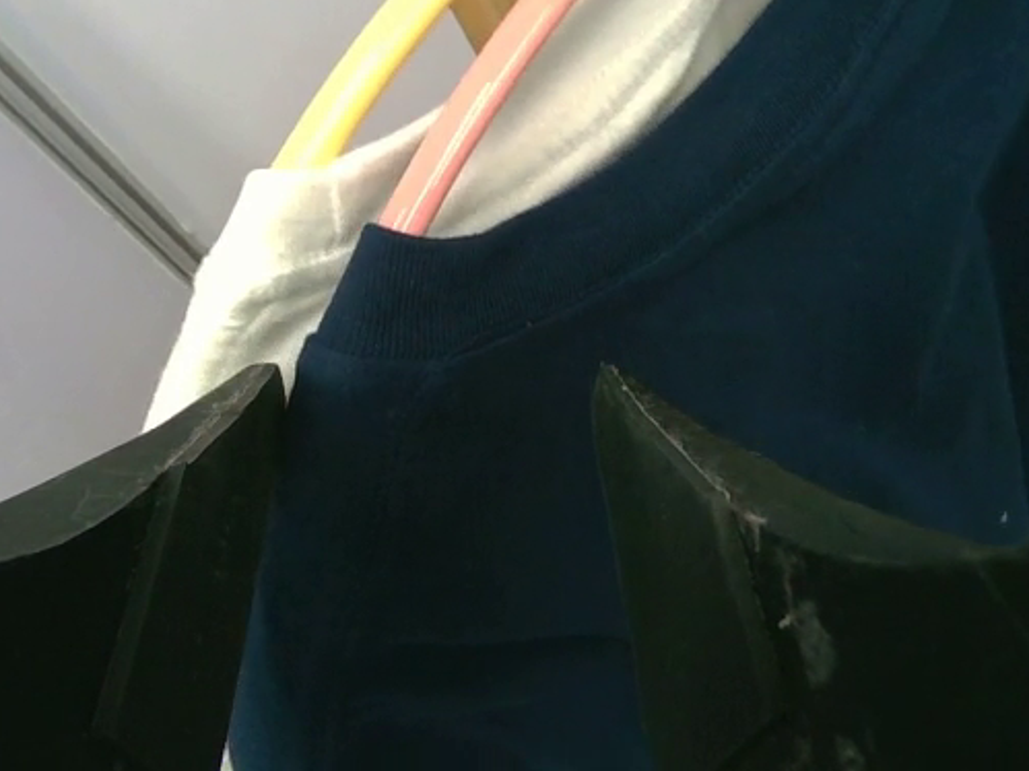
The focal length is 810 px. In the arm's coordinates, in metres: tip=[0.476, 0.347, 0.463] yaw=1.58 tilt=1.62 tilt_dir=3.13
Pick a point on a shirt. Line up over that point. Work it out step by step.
Shirt: at (669, 7)
Where the gripper would land: (436, 386)
Offset right in the image ≈ 0.060 m
Offset up in the image ≈ 0.060 m
Image right, in the arm's axes = (cos(yaw), sin(yaw)) = (cos(1.58), sin(1.58)) = (-0.009, 1.000)
Image up, in the arm's axes = (-sin(yaw), cos(yaw)) = (-1.000, -0.009)
Move = offset right · image right + offset up · image up = 0.060 · (-0.009, 1.000) + 0.060 · (-1.000, -0.009) = (-0.061, 0.059) m
Target = tip + move = (0.476, 0.347) + (-0.061, 0.059) = (0.415, 0.406) m
Length of the move = √((-0.061)² + 0.059²) = 0.085 m
Lined up before moving (within 0.02 m)? 0.085 ≥ 0.02, so no
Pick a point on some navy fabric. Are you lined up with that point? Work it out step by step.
Navy fabric: at (852, 258)
Where the gripper would land: (436, 386)
Offset right in the image ≈ 0.083 m
Offset up in the image ≈ 0.040 m
Image right, in the arm's axes = (cos(yaw), sin(yaw)) = (cos(1.58), sin(1.58)) = (-0.009, 1.000)
Image up, in the arm's axes = (-sin(yaw), cos(yaw)) = (-1.000, -0.009)
Move = offset right · image right + offset up · image up = 0.083 · (-0.009, 1.000) + 0.040 · (-1.000, -0.009) = (-0.041, 0.083) m
Target = tip + move = (0.476, 0.347) + (-0.041, 0.083) = (0.435, 0.430) m
Length of the move = √((-0.041)² + 0.083²) = 0.093 m
Lined up (within 0.02 m)? 0.093 ≥ 0.02, so no
